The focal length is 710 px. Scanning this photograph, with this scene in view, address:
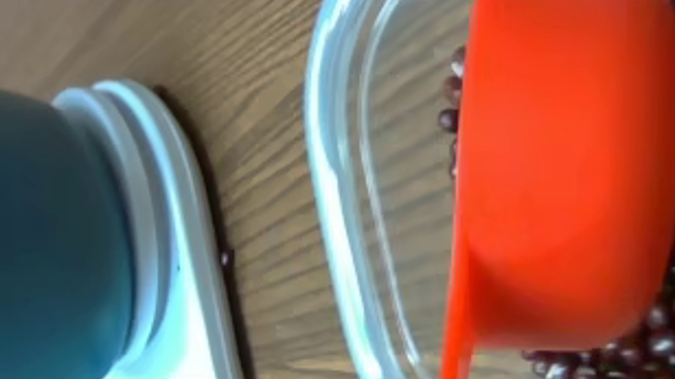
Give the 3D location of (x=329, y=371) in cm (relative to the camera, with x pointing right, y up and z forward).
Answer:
(-0.3, -7.5, 29.3)

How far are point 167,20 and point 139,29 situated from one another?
0.036 m

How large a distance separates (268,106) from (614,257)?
24.2 cm

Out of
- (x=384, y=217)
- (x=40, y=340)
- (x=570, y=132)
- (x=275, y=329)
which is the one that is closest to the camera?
(x=570, y=132)

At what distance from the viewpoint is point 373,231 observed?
15.9cm

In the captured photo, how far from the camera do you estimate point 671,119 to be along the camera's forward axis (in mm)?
90

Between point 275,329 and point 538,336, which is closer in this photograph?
point 538,336

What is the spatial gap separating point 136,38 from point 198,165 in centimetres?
10.0

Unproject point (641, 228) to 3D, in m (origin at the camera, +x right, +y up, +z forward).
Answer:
(0.039, -0.005, 0.087)

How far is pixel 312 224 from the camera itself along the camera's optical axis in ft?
0.973

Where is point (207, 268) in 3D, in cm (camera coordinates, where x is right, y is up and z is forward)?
(-5.8, -3.7, 34.2)

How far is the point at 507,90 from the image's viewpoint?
89mm

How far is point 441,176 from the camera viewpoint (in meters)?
0.170

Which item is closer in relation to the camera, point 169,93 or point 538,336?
point 538,336

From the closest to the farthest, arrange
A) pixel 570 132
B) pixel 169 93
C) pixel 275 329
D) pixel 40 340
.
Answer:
pixel 570 132 → pixel 40 340 → pixel 275 329 → pixel 169 93

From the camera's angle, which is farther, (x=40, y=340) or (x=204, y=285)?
(x=204, y=285)

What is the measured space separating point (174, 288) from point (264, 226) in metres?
0.056

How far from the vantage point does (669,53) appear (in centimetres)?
9.2

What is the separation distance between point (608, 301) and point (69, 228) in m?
0.261

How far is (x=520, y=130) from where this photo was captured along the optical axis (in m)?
0.088

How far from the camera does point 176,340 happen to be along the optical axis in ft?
1.151

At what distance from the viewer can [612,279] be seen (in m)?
0.089

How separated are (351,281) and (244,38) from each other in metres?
0.199
